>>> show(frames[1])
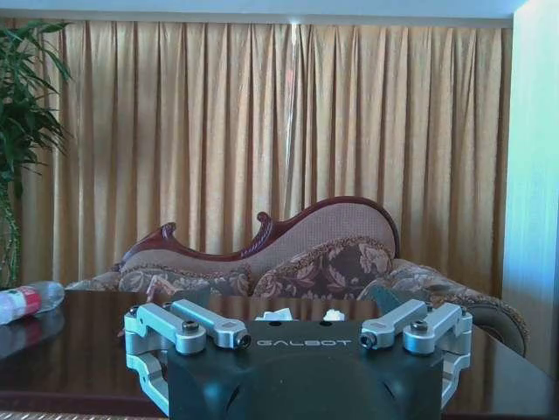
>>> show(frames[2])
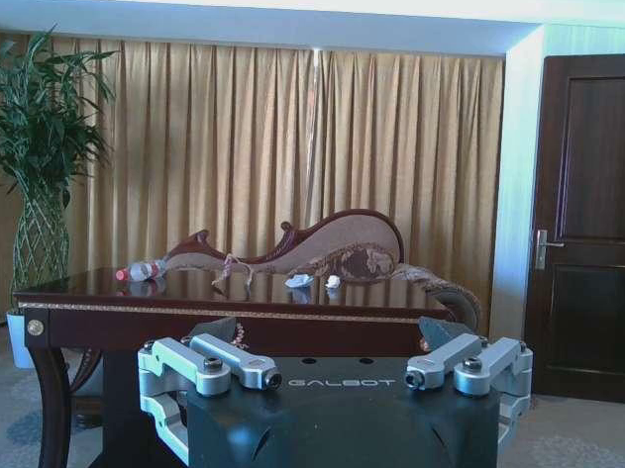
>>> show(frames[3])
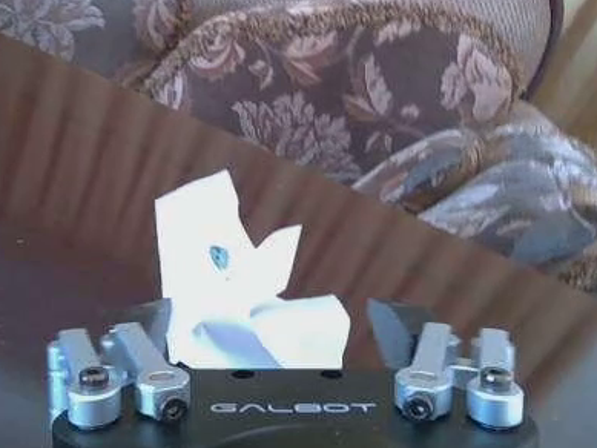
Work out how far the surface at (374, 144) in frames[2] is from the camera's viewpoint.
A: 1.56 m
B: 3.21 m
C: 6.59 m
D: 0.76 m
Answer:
B
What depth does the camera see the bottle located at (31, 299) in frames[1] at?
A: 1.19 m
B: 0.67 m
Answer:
B
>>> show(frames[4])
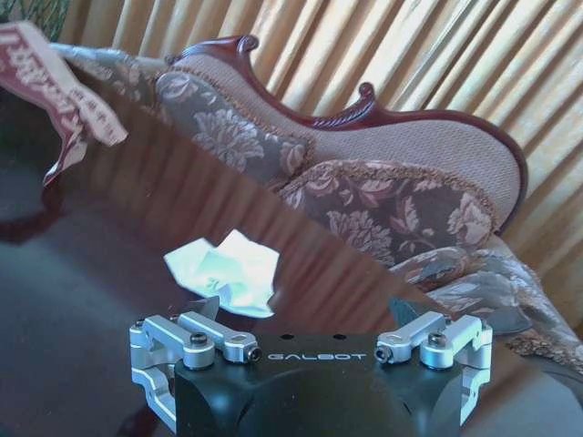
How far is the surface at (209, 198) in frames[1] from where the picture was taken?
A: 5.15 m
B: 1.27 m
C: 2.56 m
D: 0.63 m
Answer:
C
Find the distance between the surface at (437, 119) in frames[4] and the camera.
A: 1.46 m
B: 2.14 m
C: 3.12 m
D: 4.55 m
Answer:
A
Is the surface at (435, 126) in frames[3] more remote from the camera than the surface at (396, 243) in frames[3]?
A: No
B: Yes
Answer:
B
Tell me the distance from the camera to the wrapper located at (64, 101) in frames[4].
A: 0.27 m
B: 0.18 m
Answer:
A
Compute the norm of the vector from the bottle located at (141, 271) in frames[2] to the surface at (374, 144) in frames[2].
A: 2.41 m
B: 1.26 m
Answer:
A
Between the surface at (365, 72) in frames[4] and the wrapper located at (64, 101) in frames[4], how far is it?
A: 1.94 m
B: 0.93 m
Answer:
A
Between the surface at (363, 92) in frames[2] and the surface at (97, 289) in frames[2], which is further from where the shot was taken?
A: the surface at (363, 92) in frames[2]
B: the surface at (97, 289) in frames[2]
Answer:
A
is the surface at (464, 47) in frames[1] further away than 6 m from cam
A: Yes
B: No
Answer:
B
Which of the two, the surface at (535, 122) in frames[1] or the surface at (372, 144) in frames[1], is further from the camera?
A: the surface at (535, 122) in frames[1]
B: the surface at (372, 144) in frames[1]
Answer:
B
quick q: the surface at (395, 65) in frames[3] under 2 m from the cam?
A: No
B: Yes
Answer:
B
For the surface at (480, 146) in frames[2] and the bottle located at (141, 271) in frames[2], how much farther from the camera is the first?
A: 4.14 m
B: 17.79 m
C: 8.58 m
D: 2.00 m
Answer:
D
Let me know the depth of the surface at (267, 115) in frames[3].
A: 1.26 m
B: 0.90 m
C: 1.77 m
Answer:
A
